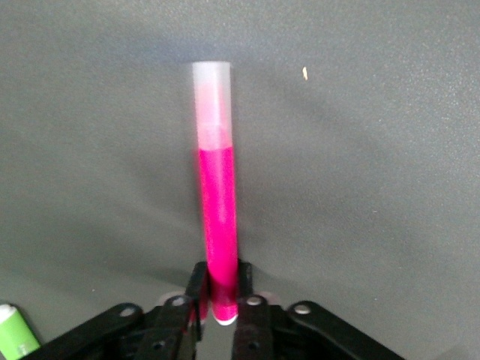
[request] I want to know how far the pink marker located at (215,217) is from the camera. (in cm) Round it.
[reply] 14 centimeters
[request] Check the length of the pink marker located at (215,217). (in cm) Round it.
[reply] 13 centimeters
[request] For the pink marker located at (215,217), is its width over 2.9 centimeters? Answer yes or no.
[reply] no
